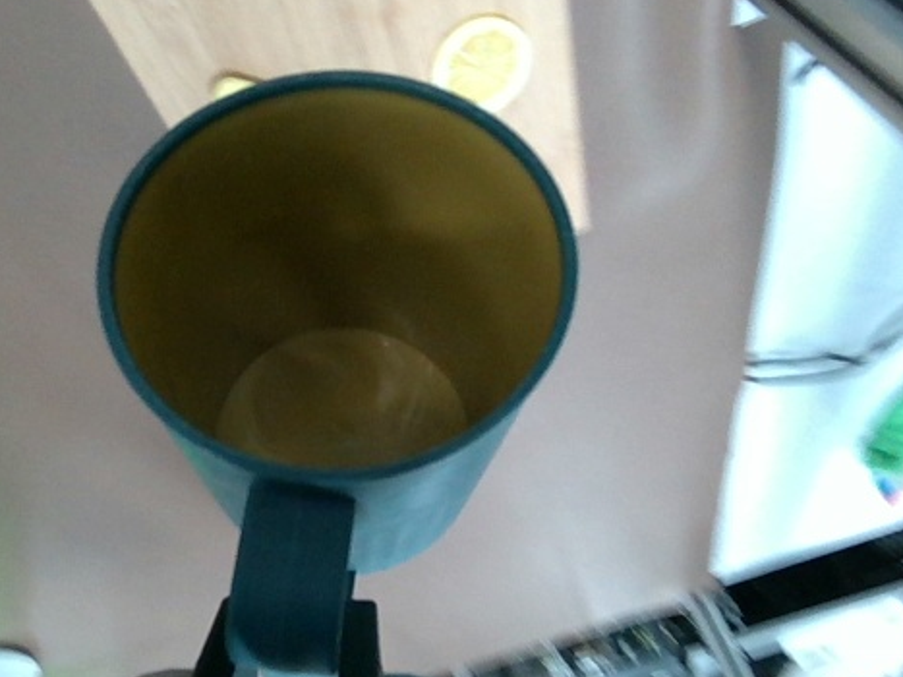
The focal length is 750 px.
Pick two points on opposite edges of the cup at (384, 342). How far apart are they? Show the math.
True span ≈ 6.9 cm
Endpoints: (169, 427), (576, 268)
Span in pixels = √((576 - 169)² + (427 - 268)²) = 437 px
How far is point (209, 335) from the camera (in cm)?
17.0
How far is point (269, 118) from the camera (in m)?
0.142
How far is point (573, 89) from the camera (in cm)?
47.4
